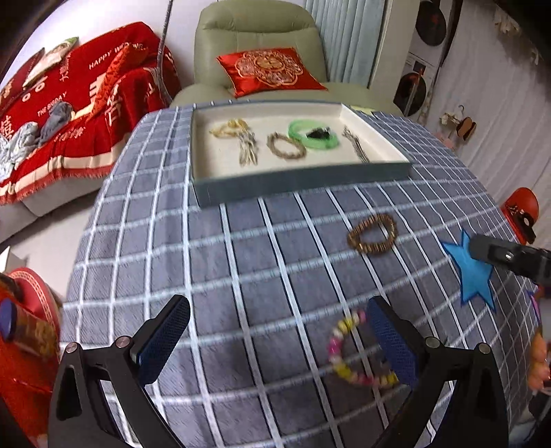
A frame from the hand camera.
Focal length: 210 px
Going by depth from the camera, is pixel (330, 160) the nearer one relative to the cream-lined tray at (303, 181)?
no
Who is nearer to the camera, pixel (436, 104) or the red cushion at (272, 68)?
the red cushion at (272, 68)
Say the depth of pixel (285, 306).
0.154 metres
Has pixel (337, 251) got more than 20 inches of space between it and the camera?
no
